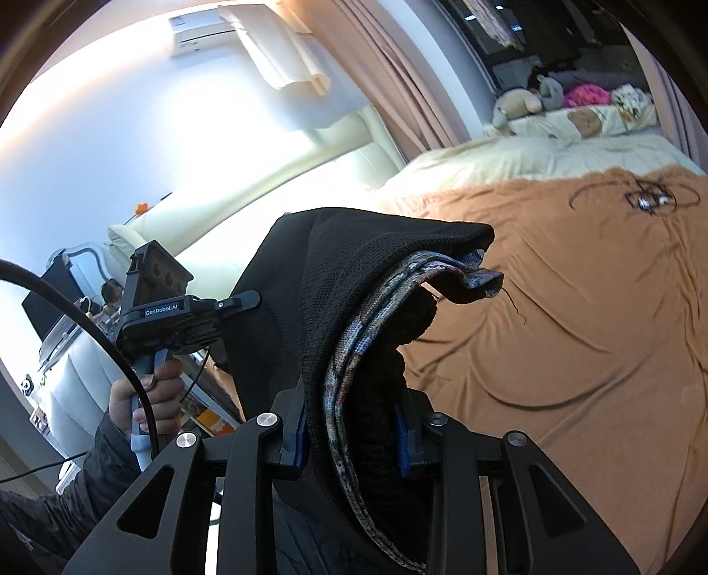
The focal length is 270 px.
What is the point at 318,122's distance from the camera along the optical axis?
1373mm

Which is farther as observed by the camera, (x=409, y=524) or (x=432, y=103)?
(x=432, y=103)

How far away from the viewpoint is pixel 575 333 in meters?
0.285

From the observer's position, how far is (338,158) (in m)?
1.406

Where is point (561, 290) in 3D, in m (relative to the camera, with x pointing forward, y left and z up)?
(0.355, -0.328, 0.024)

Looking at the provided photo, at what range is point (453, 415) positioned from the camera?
30.8 centimetres

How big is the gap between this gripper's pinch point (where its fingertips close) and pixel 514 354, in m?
0.293

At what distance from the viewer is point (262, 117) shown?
117.2 cm

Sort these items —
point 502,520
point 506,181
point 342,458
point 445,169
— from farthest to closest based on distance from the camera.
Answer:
point 445,169 > point 506,181 > point 342,458 > point 502,520

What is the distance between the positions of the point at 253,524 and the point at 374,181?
169.2 centimetres

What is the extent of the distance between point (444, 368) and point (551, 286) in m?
0.225

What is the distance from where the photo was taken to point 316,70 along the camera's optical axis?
118.1 centimetres

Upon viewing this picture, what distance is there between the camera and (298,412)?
8.4 cm

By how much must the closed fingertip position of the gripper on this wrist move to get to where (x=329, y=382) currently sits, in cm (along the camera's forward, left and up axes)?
(-5.3, 0.7, 1.6)

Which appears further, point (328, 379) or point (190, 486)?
point (328, 379)

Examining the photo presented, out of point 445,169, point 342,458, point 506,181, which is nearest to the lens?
point 342,458

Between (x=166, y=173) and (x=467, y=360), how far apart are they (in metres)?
1.280

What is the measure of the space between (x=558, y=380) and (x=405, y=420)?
0.949 ft

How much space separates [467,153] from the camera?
1099mm

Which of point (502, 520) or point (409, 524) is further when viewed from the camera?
point (409, 524)

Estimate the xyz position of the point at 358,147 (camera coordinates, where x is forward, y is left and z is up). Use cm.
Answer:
(149.6, -4.5, 93.8)

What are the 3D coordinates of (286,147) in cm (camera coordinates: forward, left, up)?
(122.3, 32.0, 78.4)

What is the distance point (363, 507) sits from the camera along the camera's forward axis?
0.078 m

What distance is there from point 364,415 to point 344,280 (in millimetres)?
42

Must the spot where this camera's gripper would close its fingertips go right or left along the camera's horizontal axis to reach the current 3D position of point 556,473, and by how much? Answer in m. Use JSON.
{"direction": "right", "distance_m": 0.052}

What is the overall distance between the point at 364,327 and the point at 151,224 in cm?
116.4

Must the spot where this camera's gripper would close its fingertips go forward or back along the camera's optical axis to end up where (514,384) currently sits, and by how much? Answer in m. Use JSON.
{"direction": "forward", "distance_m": 0.163}
